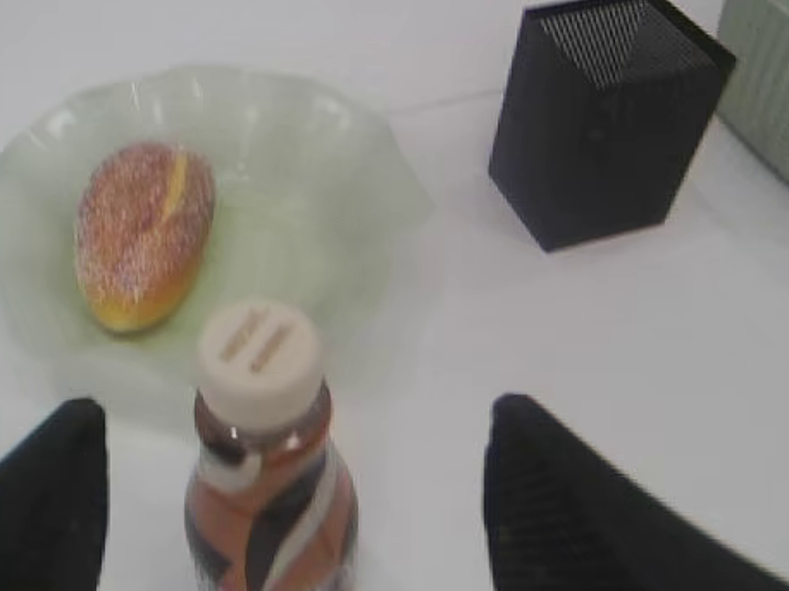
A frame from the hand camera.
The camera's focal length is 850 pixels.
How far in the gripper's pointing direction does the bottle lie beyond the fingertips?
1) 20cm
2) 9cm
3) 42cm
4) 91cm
2

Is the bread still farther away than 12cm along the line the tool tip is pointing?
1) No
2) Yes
2

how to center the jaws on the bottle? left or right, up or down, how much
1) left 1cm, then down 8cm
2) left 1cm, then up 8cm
1

